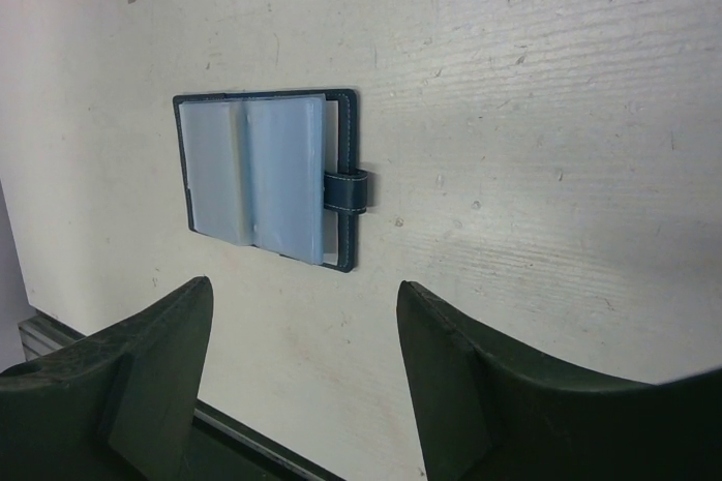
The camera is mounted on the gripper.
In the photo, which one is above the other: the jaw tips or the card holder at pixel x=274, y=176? The card holder at pixel x=274, y=176
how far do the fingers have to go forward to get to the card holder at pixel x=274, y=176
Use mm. 122mm
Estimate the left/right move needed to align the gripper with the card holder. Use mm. Left: 20mm
